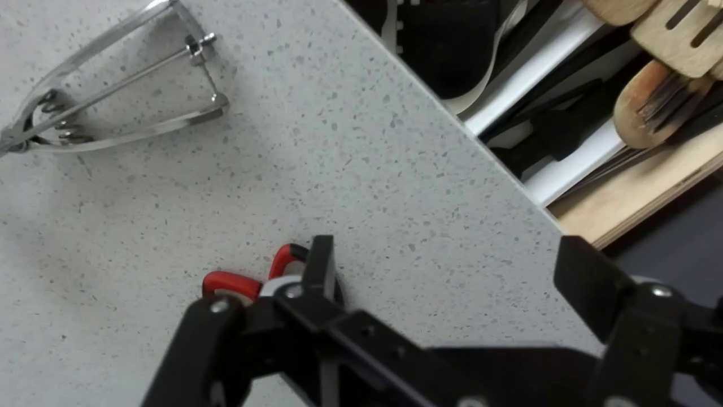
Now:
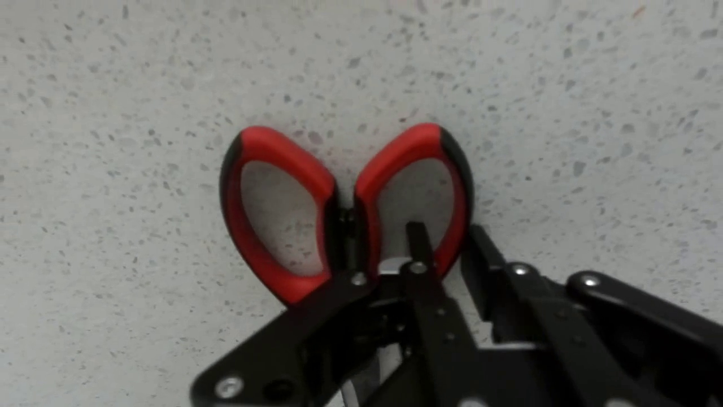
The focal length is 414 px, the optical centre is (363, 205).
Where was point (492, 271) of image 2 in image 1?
on the gripper
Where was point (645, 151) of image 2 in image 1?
[443, 231]
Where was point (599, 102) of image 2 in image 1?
[404, 214]
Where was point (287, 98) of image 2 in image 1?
[247, 243]
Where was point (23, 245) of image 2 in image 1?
[128, 343]
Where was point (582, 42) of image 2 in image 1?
[379, 191]
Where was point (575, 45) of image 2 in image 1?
[377, 193]
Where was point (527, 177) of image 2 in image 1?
[386, 257]
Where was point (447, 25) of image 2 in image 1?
[311, 197]
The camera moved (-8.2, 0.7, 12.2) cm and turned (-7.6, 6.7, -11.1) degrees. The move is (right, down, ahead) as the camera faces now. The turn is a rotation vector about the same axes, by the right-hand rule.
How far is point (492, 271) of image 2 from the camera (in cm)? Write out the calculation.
Same point in image 1: it moves with the camera, so can't triangulate
Depth ≈ 12.6 cm
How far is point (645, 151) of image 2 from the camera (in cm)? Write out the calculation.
Same point in image 1: (443, 231)
Lens distortion: small
Corrected for the turn = (443, 231) rotated by (7.6, -6.7, 11.1) degrees = (393, 186)
Disparity in x = 393 - 645 = -252 px
Pixels from centre = 393 - 363 = 30 px
Depth = (focal length × move right - pixels from centre × move ahead) / disparity = (414 × (-8.2) - 30 × 12.2) / (-252) = (-3394.8 - 366) / (-252) = -3760.8 / (-252) = 14.9 cm
